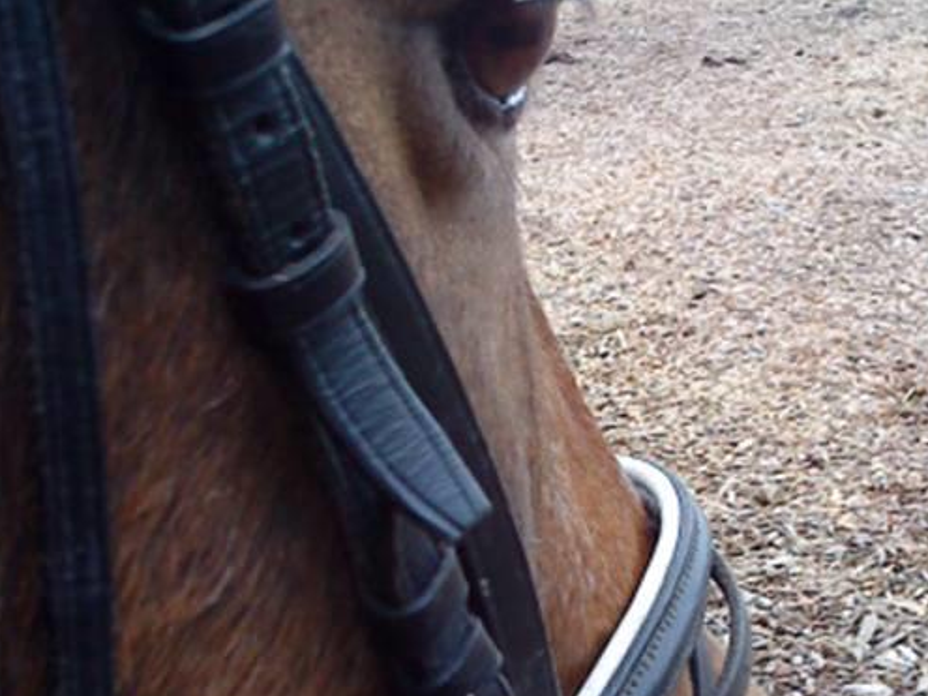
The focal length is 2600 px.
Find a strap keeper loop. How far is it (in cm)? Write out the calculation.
Position in the image: (304, 284)
Opposite edges: (254, 317), (357, 250)
Apparent span = sqrt((357 - 254)^2 + (317 - 250)^2) = 123 px
Real span: about 2.1 cm
Distance = focal length * real span / apparent span = 2600 * 2.1 / 123 = 44.4 cm
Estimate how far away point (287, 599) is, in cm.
46.2
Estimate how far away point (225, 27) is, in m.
0.426
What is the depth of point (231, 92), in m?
0.430
